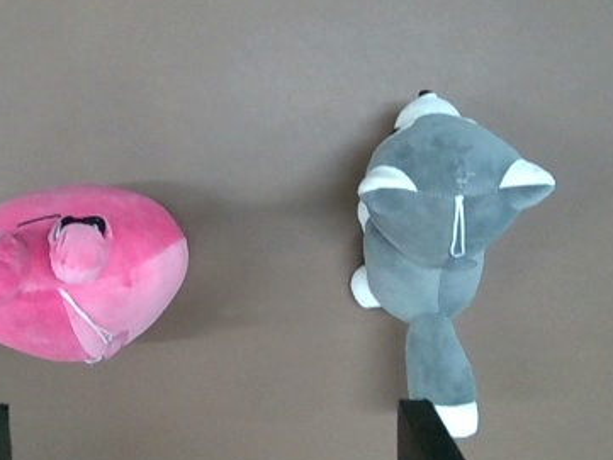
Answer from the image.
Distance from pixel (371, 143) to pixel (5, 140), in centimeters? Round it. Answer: About 34cm
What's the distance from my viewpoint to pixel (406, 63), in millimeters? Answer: About 610mm
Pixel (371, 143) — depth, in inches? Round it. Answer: About 24in
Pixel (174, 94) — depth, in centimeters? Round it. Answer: About 60cm
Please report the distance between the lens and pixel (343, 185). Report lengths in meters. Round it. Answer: About 0.62m
